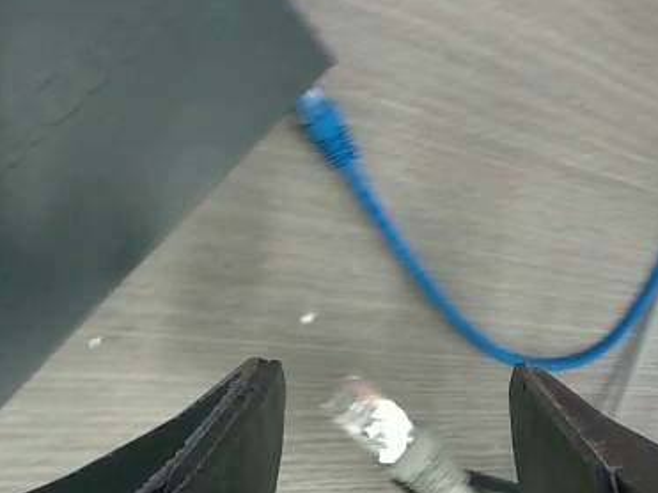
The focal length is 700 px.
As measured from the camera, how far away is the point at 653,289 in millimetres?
387

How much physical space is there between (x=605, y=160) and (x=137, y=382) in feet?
0.842

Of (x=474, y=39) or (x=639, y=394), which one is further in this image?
(x=639, y=394)

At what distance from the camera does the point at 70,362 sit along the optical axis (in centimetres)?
24.0

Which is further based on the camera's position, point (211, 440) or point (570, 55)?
point (570, 55)

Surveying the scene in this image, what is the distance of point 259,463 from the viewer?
0.125 m

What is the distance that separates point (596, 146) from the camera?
354 mm

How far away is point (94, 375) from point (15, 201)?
0.226 ft

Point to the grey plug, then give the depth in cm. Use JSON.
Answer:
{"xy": [375, 424], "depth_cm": 15.5}

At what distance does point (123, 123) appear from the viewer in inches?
8.56

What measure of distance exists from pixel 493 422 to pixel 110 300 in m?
0.197

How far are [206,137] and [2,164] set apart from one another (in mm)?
58

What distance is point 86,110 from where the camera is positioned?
0.212 m

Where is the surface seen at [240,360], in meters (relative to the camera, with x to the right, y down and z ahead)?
(-0.033, 0.044, 0.270)

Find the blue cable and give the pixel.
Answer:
(595, 352)

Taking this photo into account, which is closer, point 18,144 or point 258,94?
point 18,144

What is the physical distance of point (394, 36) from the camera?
28.8cm

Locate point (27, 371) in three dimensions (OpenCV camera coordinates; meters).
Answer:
(-0.087, 0.037, 0.211)

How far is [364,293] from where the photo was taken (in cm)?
29.4
